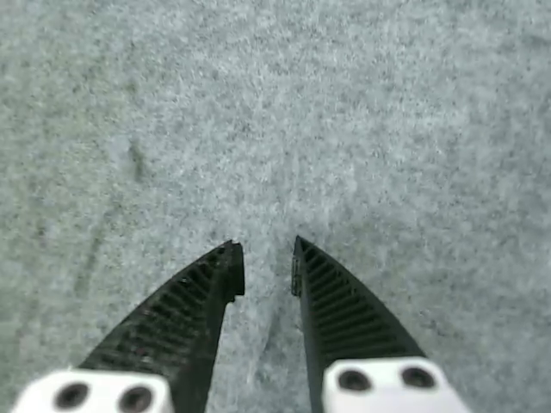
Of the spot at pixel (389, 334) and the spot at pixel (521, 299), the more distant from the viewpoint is the spot at pixel (521, 299).
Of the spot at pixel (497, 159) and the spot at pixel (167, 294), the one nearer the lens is the spot at pixel (167, 294).
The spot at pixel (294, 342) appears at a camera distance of 143 millimetres.
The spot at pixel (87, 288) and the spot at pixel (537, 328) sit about 166 millimetres from each other.
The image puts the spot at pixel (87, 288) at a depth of 151 millimetres.
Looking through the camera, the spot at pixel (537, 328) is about 138 millimetres away.
